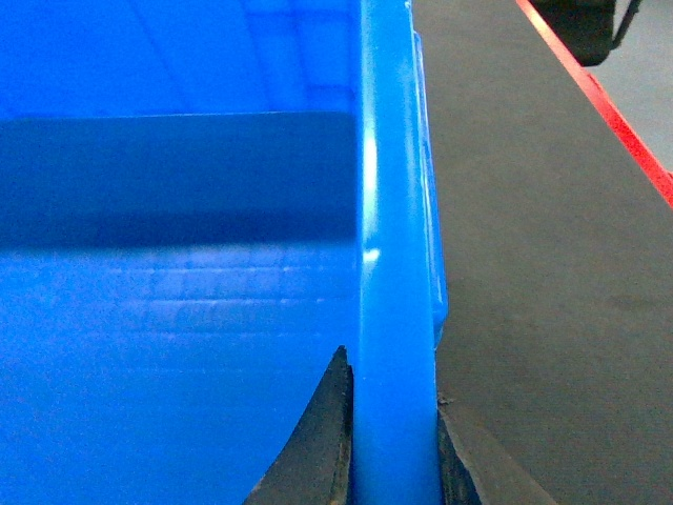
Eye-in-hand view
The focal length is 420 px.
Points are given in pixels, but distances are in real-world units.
> Find the distance between point (108,318) and point (154,245).
approx 2.1 in
> Which lies at the greater depth: point (453,432) or point (108,318)?
That would be point (108,318).
> I'm wondering how far point (105,124) is from point (453,432).
That's roughly 12.9 in.
> Quick sanity check: point (105,124) more than 21 in out from the camera?
No
> Depth reading at point (154,245)?
11.0 in.
